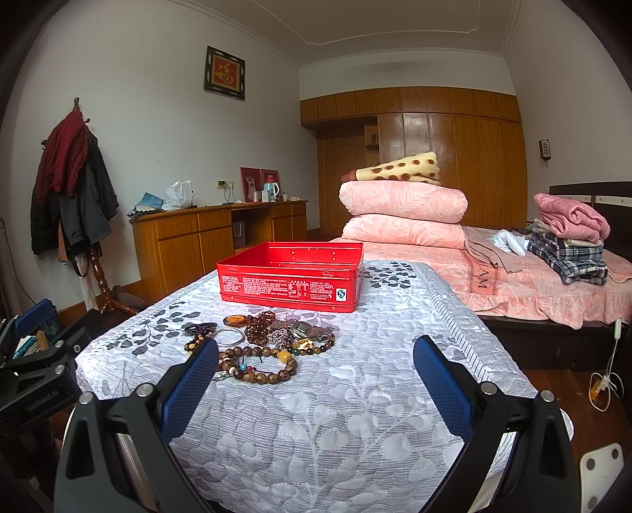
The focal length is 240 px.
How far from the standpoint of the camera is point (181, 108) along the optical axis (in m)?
1.74

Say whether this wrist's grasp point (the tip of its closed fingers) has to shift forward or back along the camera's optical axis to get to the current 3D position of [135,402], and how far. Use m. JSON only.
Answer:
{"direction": "back", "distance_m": 0.077}

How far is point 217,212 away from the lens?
1.90m

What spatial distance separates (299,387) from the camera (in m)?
0.21

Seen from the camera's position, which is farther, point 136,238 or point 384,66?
point 384,66

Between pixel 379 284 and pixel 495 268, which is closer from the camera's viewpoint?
pixel 379 284

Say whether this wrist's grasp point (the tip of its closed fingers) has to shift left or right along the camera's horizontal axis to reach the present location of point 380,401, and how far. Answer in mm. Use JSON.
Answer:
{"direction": "right", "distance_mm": 54}

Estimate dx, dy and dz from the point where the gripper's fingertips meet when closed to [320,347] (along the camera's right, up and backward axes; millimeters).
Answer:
(4, -54, -141)

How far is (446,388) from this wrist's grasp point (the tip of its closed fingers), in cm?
7.4

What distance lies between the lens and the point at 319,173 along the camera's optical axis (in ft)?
14.33

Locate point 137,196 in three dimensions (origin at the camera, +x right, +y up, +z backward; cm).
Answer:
(-149.9, 60.6, -156.6)

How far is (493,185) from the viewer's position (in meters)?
2.62

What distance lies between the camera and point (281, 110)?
3184 mm

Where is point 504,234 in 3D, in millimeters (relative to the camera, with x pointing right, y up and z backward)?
(950, 171, -947)

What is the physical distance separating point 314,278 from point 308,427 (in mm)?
230

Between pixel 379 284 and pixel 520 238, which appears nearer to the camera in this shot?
pixel 379 284

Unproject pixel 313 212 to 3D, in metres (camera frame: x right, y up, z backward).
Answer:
(-0.050, 1.039, -4.371)

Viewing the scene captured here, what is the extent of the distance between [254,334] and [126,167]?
81.17 inches

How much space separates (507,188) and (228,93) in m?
3.89

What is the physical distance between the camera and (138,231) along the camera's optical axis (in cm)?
153.6

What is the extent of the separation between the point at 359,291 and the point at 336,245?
0.17 meters

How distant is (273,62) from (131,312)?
389.3 centimetres

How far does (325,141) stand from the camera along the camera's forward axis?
13.642ft

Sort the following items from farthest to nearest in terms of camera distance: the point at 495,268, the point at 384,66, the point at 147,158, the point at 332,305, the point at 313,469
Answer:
the point at 384,66
the point at 147,158
the point at 495,268
the point at 332,305
the point at 313,469

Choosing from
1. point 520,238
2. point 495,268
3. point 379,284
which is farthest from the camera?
point 520,238

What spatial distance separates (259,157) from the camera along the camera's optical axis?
2.93m

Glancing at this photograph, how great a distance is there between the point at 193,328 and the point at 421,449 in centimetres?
31.1
